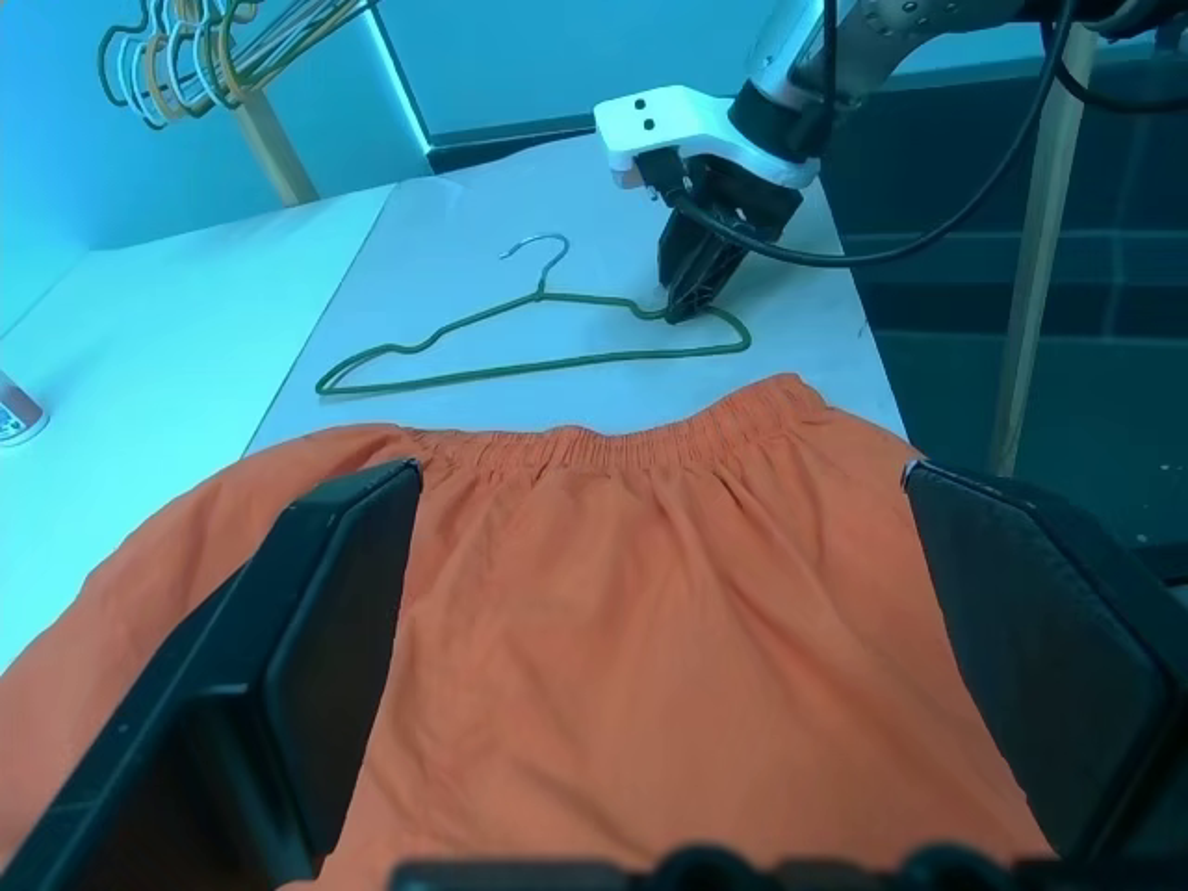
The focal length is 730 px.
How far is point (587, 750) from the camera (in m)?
0.248
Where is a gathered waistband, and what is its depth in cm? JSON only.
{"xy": [761, 409], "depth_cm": 32.8}
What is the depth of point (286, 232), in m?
0.720
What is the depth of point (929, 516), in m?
0.102
